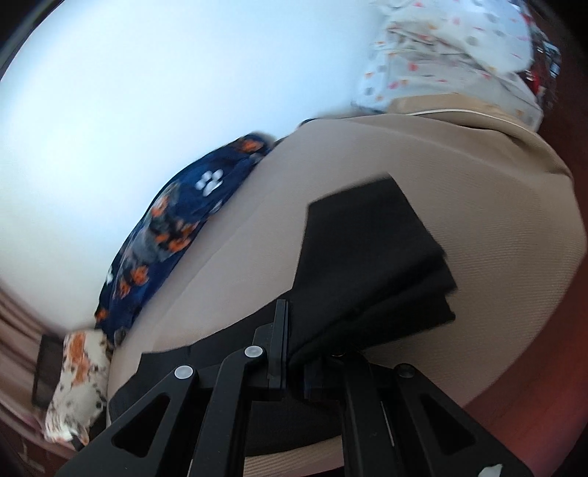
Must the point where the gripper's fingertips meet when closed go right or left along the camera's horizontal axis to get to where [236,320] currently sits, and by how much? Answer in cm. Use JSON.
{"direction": "left", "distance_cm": 7.4}

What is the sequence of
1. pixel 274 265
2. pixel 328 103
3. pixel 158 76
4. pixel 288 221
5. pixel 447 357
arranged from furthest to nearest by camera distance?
pixel 328 103 → pixel 158 76 → pixel 288 221 → pixel 274 265 → pixel 447 357

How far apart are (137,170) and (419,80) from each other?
2.787 feet

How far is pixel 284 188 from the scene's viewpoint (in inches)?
15.86

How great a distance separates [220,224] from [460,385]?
52.2 centimetres

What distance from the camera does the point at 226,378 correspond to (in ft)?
0.211

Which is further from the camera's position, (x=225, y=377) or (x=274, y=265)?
(x=274, y=265)

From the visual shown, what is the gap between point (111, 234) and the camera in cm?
62.0

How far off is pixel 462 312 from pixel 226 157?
63.4 cm

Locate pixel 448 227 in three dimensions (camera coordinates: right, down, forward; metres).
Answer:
(0.143, -0.020, 0.171)

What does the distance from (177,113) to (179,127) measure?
0.151ft

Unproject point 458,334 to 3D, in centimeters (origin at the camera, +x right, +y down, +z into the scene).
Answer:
(12.0, 6.2, 12.3)

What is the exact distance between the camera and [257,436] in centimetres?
16.1

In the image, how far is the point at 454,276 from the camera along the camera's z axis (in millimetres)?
147

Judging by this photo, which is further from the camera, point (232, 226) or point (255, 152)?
point (255, 152)

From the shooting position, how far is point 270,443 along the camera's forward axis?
0.500 ft

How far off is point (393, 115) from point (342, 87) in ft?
1.170

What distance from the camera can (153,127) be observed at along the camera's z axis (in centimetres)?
50.7

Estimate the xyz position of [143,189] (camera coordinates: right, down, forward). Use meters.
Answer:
(-0.478, -0.192, 0.595)

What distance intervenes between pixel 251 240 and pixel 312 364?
31.0 cm

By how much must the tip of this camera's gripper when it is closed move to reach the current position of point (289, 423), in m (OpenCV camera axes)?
(-0.004, 0.118, 0.028)

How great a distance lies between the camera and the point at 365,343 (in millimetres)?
86

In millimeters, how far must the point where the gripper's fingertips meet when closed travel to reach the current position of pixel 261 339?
41

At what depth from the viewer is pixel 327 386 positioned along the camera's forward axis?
66mm

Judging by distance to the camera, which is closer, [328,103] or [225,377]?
[225,377]

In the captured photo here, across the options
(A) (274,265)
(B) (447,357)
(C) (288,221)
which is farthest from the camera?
(C) (288,221)

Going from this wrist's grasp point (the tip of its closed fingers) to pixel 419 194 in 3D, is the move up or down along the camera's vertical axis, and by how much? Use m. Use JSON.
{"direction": "up", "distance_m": 0.095}
